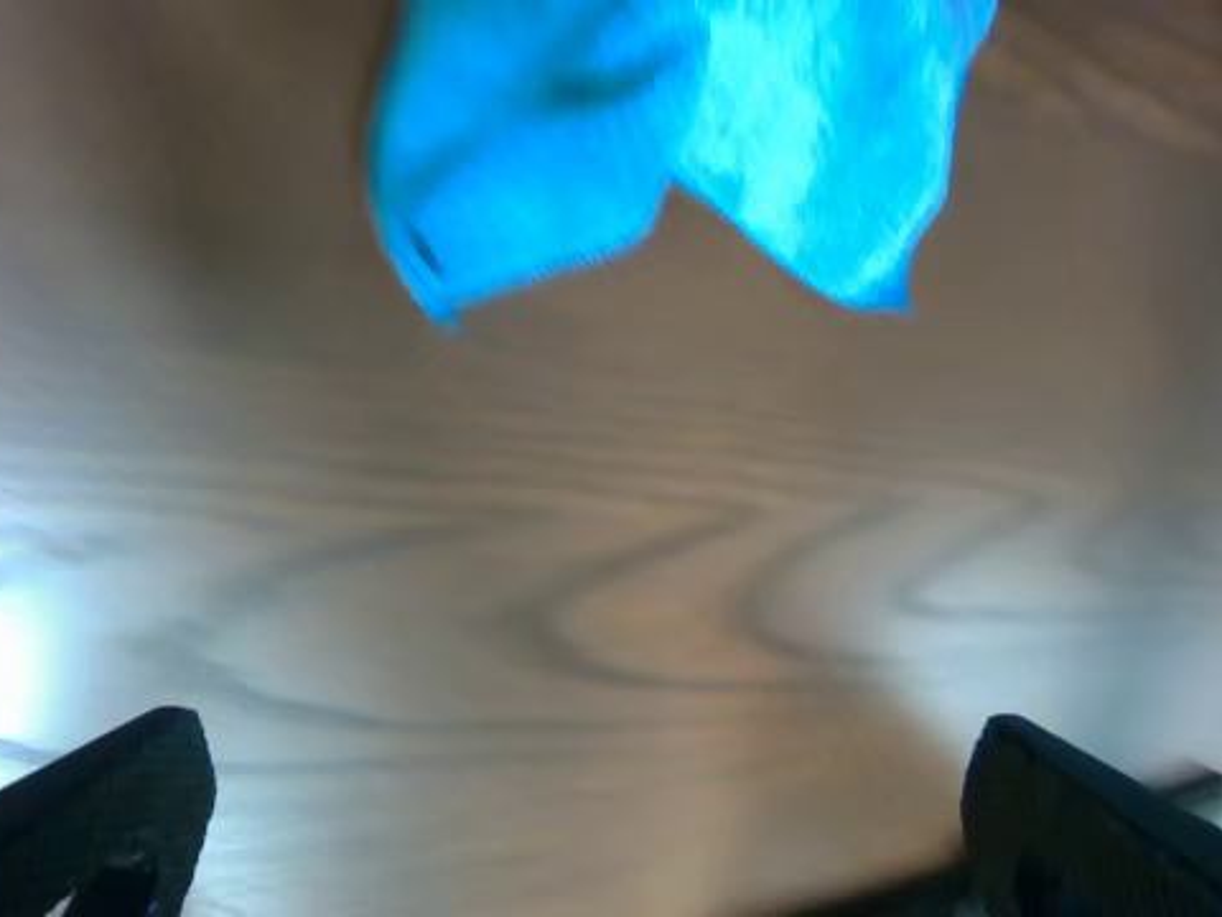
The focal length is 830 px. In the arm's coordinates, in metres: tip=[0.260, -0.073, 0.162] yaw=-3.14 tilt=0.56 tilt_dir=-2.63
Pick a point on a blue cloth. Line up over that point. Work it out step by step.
Blue cloth: at (563, 105)
Spot straight below the gripper: (289, 470)
Offset right in the image ≈ 0.075 m
Offset up in the image ≈ 0.105 m
Image right, in the arm's axes = (cos(yaw), sin(yaw)) = (cos(-3.14), sin(-3.14)) = (-1.000, -0.002)
Image up, in the arm's axes = (-sin(yaw), cos(yaw)) = (0.002, -1.000)
Move = offset right · image right + offset up · image up = 0.075 · (-1.000, -0.002) + 0.105 · (0.002, -1.000) = (-0.075, -0.105) m
Target = tip + move = (0.260, -0.073) + (-0.075, -0.105) = (0.185, -0.178) m
Length of the move = √((-0.075)² + (-0.105)²) = 0.129 m
Lined up already (within 0.02 m)? 0.129 ≥ 0.02, so no
